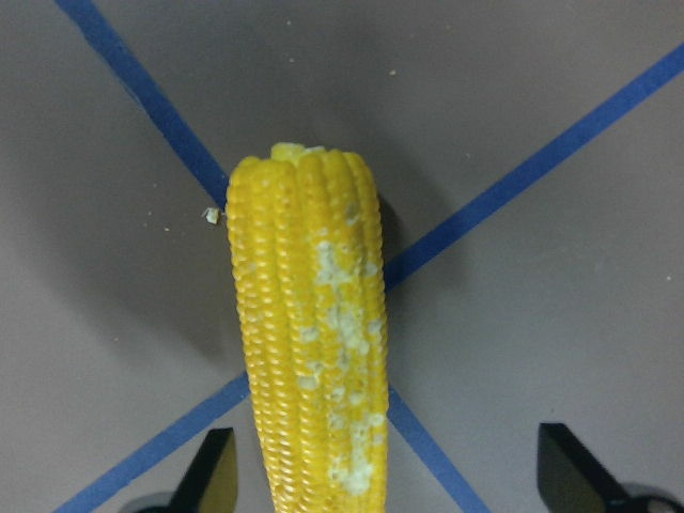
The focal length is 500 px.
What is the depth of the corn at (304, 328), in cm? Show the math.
Real size ≈ 4.9 cm
Endpoints: (242, 332), (386, 325)
Size in pixels = √((386 - 242)² + (332 - 325)²) = 144 px
Depth = focal length × real size / size in pixels = 500 × 4.9 / 144 = 17.0 cm
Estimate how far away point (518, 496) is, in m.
0.232
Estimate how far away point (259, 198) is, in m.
0.151
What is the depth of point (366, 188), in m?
0.157
